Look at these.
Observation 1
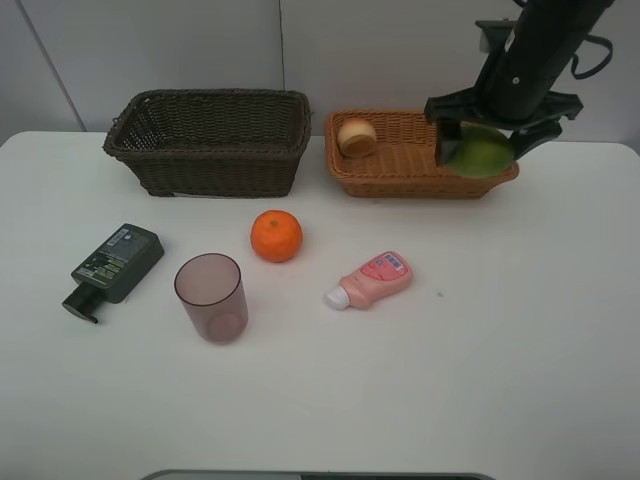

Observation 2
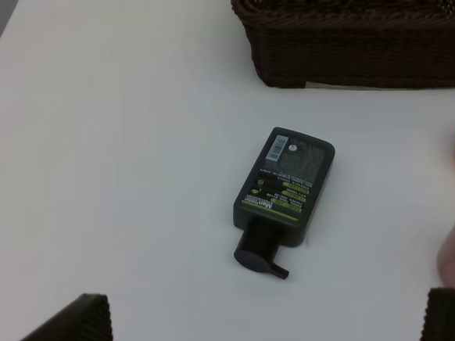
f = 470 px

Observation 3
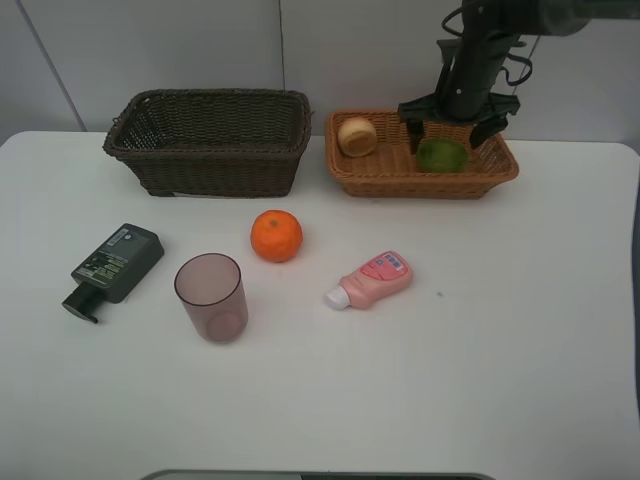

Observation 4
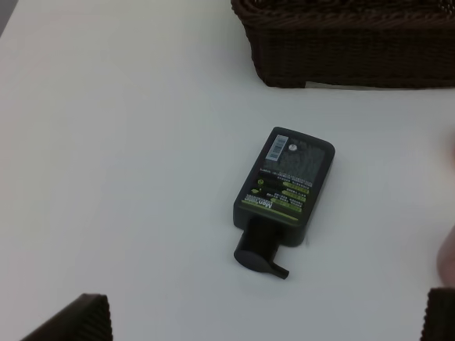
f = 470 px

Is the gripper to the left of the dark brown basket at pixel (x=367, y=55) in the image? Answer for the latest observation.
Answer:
Yes.
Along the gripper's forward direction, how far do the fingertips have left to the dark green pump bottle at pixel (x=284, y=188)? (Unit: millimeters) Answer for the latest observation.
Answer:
281
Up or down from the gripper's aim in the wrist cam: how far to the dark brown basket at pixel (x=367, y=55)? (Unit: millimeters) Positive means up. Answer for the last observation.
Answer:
12
